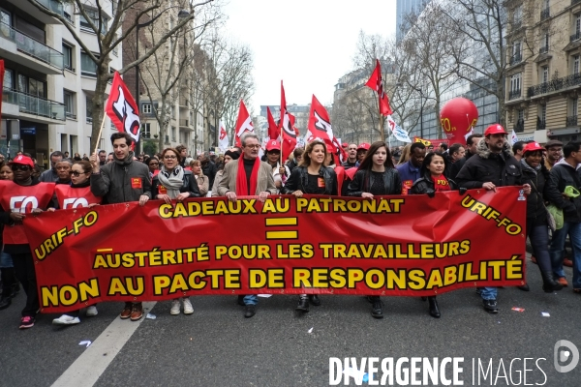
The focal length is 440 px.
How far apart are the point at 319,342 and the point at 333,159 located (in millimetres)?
4751

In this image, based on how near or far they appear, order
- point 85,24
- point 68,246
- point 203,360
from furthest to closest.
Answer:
1. point 85,24
2. point 68,246
3. point 203,360

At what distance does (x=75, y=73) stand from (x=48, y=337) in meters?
28.3

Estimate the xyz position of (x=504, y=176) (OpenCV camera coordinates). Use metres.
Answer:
(2.41, -0.19, 4.92)

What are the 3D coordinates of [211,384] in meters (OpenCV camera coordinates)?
(-0.57, 1.37, 3.12)

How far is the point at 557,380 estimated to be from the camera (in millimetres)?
3182

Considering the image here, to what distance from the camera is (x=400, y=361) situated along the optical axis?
3477 mm

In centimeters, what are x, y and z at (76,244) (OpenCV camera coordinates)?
(-218, 52, 444)

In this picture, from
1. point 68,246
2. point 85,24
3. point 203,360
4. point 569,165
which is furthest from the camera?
point 85,24

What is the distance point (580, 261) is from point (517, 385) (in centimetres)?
270

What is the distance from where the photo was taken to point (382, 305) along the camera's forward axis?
4.78 meters

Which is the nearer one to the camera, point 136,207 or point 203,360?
point 203,360

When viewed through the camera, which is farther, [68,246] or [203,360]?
[68,246]

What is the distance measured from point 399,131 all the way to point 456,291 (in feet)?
33.6

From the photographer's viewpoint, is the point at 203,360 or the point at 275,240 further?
the point at 275,240

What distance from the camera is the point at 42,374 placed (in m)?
3.29

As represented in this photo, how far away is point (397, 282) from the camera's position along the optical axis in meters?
4.54

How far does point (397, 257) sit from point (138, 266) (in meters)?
2.69

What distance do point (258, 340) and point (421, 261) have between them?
1.87 m

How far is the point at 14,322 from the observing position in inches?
176

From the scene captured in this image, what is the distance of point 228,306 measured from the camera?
4781 millimetres

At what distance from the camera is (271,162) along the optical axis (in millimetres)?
7094

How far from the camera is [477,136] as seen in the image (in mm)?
7473
